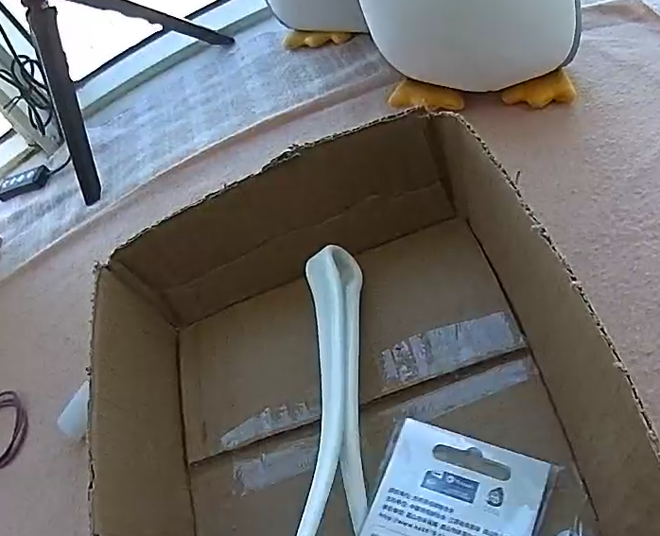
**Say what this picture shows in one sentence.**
An open cardboard box on a pinkish cloth surface, with a pale folded strip or tube-like item and a white printed package in view over it.

**Assess if the spot at <457, 177> is at a larger distance from the camera than the spot at <388, 506>. Return a boolean.**
True

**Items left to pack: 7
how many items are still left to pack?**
There are 7 items left to pack.

**Would you say the spot at <641, 490> is behind the spot at <2, 360>, depth-wise, from the camera's view? Return a boolean.**
False

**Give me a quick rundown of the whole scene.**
An open cardboard box with torn top edges and clear tape on its bottom sits on a pinkish cloth. A long pale looped item and a white printed package with a hang hole are seen in the box area. Behind it are rounded white objects with orange-yellow feet, and a dark leg and some black cable are at the upper left.

**Which would the camera see as farther away: the box near <586, 411> or the spot at <519, 62>?**
The spot at <519, 62>.

**Give the depth of the spot at <529, 73> relative to the camera. Answer in meters.**
Approx. 0.29 m.

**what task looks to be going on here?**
Probably putting items into or taking them out of a cardboard box

